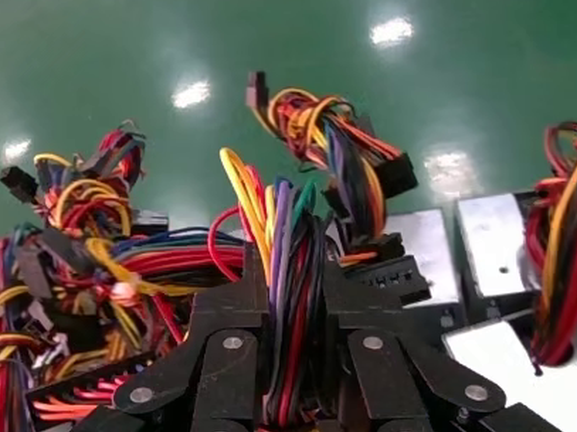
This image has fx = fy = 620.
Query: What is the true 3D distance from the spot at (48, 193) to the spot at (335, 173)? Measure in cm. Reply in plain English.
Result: Looks like 16.6 centimeters.
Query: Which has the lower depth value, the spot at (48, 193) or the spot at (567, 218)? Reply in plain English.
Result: It looks like the spot at (567, 218) is nearer.
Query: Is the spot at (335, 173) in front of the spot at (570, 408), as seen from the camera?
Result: no
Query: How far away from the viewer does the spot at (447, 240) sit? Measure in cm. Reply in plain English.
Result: That's 33.6 centimeters.
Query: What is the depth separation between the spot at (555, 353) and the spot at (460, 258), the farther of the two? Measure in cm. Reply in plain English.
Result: Just about 7.5 centimeters.
